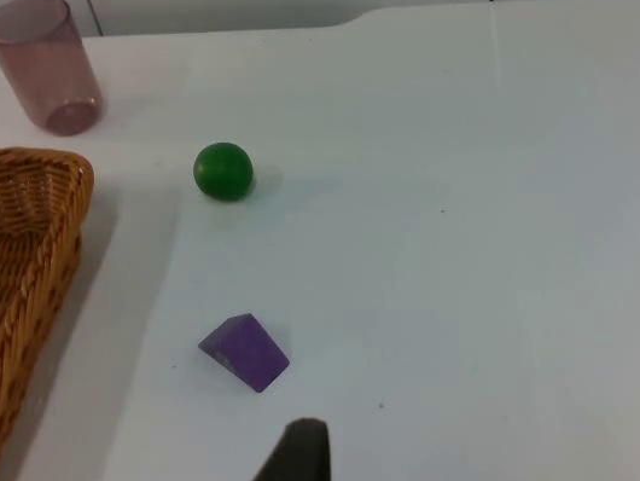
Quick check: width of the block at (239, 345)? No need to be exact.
3 cm

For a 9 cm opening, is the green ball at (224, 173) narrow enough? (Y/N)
Y

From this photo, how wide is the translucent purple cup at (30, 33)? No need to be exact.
6 cm

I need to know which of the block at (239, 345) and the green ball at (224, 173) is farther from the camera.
the green ball

